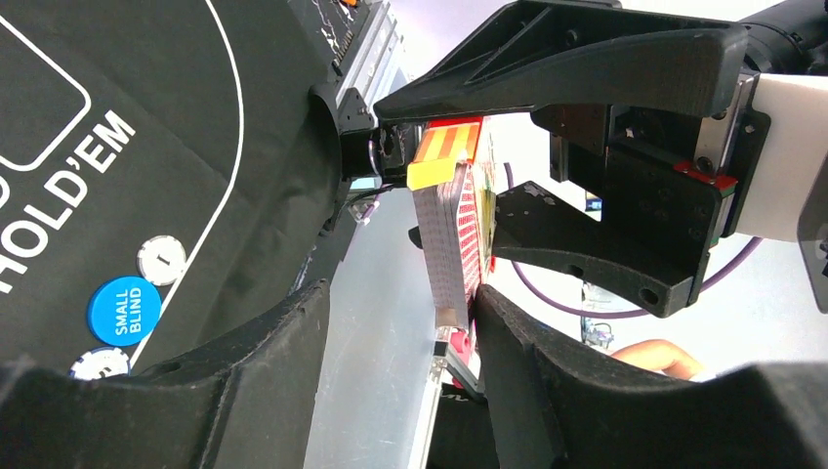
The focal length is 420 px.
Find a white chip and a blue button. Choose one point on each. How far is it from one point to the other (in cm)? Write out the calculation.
White chip: pixel (104, 362), depth ≈ 29.3 cm
Blue button: pixel (125, 305), depth ≈ 30.3 cm
Difference across the image ≈ 3.9 cm
Depth difference = 30.3 - 29.3 = 1.0 cm
Total distance = sqrt(difference across the image^2 + depth difference^2) = sqrt(3.9^2 + 1.0^2) = 4.0 cm
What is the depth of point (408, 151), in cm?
47.1
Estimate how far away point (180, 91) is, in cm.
34.9
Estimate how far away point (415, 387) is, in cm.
77.3
